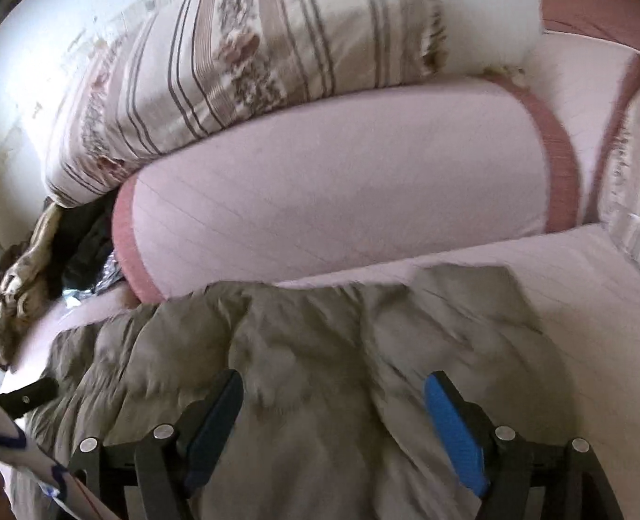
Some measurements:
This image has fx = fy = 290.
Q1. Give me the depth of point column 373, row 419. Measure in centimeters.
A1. 14.1

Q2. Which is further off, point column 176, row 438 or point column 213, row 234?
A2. point column 213, row 234

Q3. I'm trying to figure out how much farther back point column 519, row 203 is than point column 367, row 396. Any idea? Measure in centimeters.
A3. 18.2

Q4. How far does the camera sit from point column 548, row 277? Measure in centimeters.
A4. 28.2

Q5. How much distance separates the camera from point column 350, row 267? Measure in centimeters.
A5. 39.1

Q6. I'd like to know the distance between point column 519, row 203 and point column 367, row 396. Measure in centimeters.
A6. 35.6

